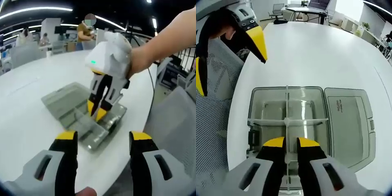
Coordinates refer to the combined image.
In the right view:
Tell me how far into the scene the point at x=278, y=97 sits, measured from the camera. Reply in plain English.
Measured from the camera, the point at x=278, y=97 is 16.3 centimetres away.

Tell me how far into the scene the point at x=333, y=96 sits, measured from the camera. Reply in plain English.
Measured from the camera, the point at x=333, y=96 is 14.8 centimetres away.

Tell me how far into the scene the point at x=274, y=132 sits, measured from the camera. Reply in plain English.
Measured from the camera, the point at x=274, y=132 is 14.6 centimetres away.

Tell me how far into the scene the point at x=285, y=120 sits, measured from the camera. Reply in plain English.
Measured from the camera, the point at x=285, y=120 is 11.7 centimetres away.

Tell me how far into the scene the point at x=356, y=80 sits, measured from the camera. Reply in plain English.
Measured from the camera, the point at x=356, y=80 is 21.5 centimetres away.

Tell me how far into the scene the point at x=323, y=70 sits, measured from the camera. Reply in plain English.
Measured from the camera, the point at x=323, y=70 is 21.9 centimetres away.

